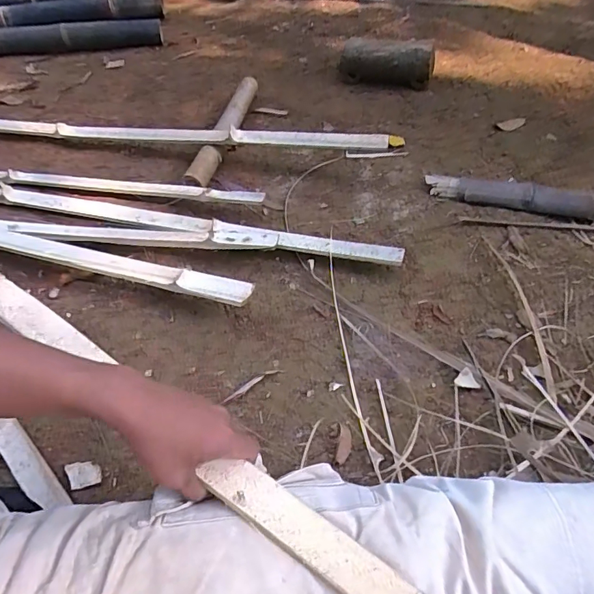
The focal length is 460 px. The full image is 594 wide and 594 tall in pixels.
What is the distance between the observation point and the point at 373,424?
704 millimetres

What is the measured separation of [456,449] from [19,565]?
53.3cm

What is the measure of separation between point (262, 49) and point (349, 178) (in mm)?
1008

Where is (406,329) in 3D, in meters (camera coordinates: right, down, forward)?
(0.196, 0.059, 0.822)

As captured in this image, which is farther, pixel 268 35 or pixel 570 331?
pixel 268 35

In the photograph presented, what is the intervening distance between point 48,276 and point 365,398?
0.697m

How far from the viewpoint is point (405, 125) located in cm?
134.5

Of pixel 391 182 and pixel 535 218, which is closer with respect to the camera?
pixel 535 218

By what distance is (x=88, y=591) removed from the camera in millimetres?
347

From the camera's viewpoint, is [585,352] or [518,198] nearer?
[585,352]

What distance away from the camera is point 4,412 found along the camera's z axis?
1.120 feet

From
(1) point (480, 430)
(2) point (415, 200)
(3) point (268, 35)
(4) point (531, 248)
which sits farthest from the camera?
(3) point (268, 35)

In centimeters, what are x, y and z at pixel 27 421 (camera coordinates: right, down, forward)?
(-41.9, 19.4, 71.5)

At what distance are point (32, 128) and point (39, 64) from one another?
69.4 centimetres

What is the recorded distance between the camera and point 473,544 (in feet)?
1.377

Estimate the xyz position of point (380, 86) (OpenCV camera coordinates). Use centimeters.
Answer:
(27.8, -70.4, 154.4)

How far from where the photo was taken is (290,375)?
0.767 meters

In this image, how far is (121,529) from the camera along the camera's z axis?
385mm

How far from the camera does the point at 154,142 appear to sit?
50.62 inches

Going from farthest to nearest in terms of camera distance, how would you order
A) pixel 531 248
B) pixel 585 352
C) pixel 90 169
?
pixel 90 169, pixel 531 248, pixel 585 352

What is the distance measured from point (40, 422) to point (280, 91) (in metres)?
1.271

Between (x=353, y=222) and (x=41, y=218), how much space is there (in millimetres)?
722

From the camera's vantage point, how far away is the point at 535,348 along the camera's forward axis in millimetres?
769
